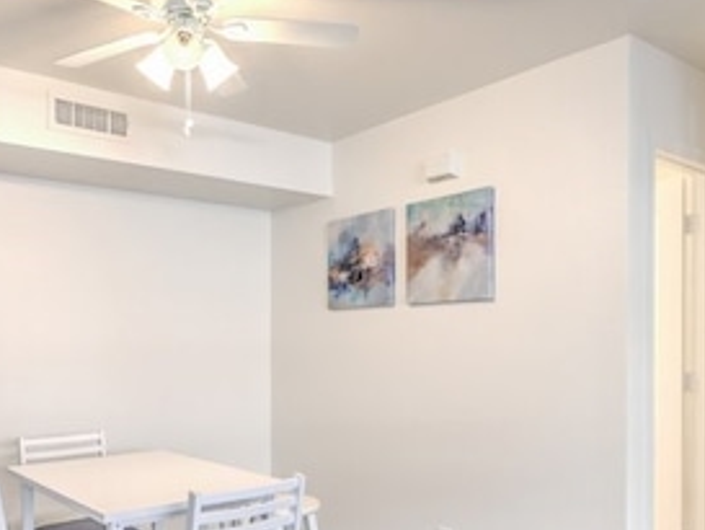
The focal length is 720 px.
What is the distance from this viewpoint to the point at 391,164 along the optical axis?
4.00m

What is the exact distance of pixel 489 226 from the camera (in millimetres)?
3494

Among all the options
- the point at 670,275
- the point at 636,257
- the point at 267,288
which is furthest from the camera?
the point at 267,288

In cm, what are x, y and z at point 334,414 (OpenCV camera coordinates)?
(-13, 89, 418)

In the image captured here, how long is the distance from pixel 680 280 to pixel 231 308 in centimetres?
244

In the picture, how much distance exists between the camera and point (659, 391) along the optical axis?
12.3ft

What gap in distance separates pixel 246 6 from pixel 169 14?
38 cm

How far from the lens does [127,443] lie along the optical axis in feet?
12.7

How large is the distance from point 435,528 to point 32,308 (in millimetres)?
2343

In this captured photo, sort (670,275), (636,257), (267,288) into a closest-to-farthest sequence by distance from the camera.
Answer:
(636,257), (670,275), (267,288)

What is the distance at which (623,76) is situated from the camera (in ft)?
10.1

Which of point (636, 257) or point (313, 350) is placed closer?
point (636, 257)

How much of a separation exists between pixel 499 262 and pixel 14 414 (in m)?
2.50

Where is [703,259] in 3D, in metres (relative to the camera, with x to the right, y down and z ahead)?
(1.57, 0.01, 3.59)

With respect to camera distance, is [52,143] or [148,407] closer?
[52,143]

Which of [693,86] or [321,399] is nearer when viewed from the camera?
[693,86]

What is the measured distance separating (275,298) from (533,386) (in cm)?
193

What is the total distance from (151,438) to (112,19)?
7.59 feet

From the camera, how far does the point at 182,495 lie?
92.4 inches

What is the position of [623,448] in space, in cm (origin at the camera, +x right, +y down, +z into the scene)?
(104, 74, 295)

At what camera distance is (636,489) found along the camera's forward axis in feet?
9.72

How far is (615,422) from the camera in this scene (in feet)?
9.77

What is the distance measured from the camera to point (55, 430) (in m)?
3.57
